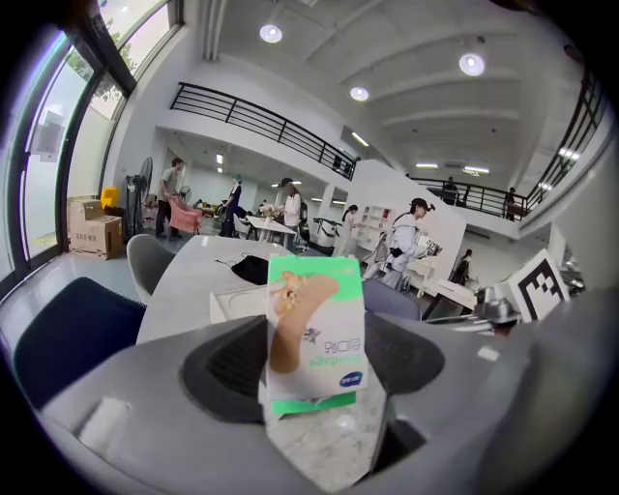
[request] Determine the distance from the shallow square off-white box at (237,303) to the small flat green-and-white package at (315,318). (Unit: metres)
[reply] 0.260 m
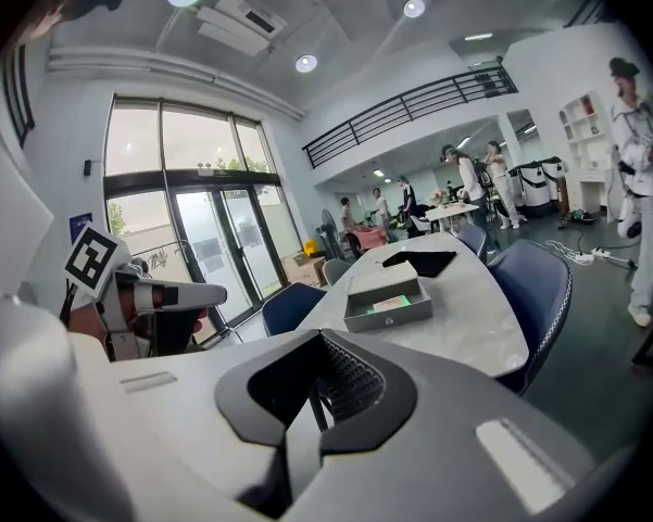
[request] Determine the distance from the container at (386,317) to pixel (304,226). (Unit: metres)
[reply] 3.556 m
